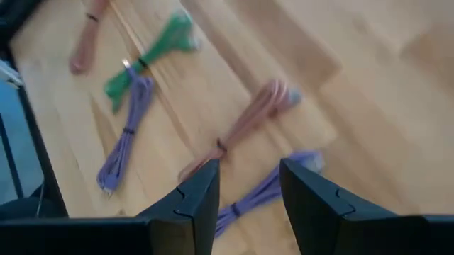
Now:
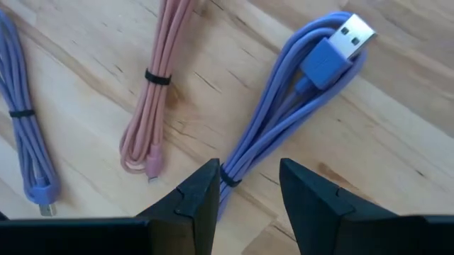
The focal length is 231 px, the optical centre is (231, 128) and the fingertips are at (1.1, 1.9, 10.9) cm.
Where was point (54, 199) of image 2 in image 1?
[115, 188]
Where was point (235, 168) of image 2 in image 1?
[242, 206]
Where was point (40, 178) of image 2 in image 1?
[115, 172]
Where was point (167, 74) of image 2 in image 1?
[227, 146]
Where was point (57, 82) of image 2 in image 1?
[159, 123]
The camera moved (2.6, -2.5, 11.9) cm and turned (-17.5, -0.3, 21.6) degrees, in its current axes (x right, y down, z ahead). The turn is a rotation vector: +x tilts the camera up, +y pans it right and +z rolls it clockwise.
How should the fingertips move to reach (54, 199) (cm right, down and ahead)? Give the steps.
Same point in image 1: (115, 188)
Lens distortion: small
With the camera's turn undone = (115, 188) rotated by (17.5, 0.3, -21.6) degrees = (139, 153)
Shift in x = 139 - 54 = 85 px
Pixels from centre = 139 - 231 = -92 px
Depth = (focal length * move right - pixels from centre * move ahead) / shift = (231 * 2.6 - (-92) * 11.9) / 85 = (600.6 - (-1094.8)) / 85 = 1695.4 / 85 = 19.9 cm
Right of the camera ≈ -15.6 cm
Down from the camera ≈ 6.2 cm
Offset = (right, down, depth) - fingertips = (-15.6, 6.2, 19.9) - (1.1, 1.9, 10.9) = (-16.7, 4.3, 9.0) cm
Between the fingers? no
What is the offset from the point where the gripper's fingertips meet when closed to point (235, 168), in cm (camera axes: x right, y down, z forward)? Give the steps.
Same point in image 1: (242, 206)
Lens distortion: small
With the camera's turn undone = (242, 206) rotated by (17.5, 0.3, -21.6) degrees = (256, 125)
Shift in y = 125 - 168 = -43 px
Pixels from centre = 125 - 128 = -3 px
Depth = (focal length * move down - pixels from centre * move ahead) / shift = (231 * (-2.5) - (-3) * 11.9) / (-43) = (-577.5 - (-35.7)) / (-43) = -541.8 / (-43) = 12.6 cm
Right of the camera = (x - centre x) * depth / focal length = (235 - 231) * 12.6 / 231 = 0.2 cm
Down from the camera = (y - centre y) * depth / focal length = (168 - 128) * 12.6 / 231 = 2.2 cm
Offset = (right, down, depth) - fingertips = (0.2, 2.2, 12.6) - (1.1, 1.9, 10.9) = (-0.9, 0.3, 1.7) cm
Between the fingers? maybe
